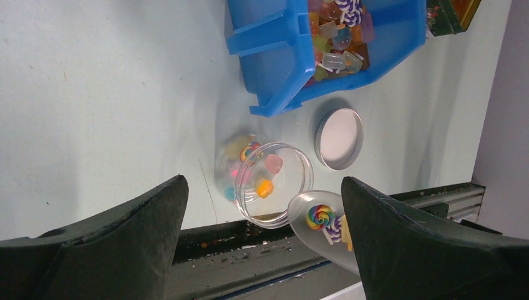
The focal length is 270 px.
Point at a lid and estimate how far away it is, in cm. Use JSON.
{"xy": [339, 137], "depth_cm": 37.1}
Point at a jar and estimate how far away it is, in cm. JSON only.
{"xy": [263, 169], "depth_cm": 30.2}
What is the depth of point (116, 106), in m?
0.222
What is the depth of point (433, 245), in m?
0.067
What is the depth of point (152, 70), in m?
0.231
